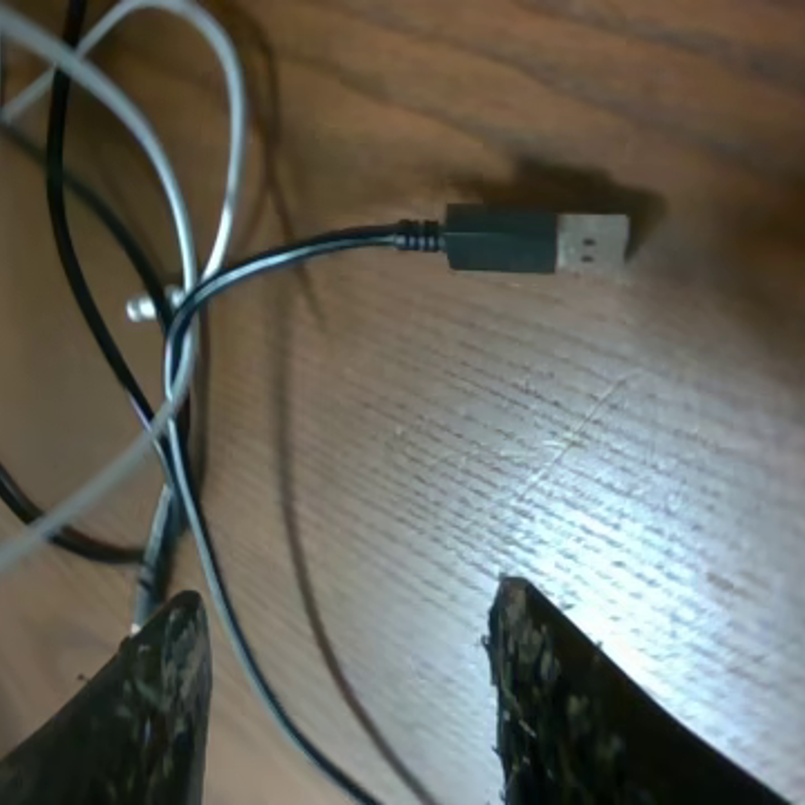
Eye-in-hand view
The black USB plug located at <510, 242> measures 0.5 inches across.
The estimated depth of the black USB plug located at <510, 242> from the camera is 5.6 inches.
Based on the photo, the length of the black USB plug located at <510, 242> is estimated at 1.4 inches.
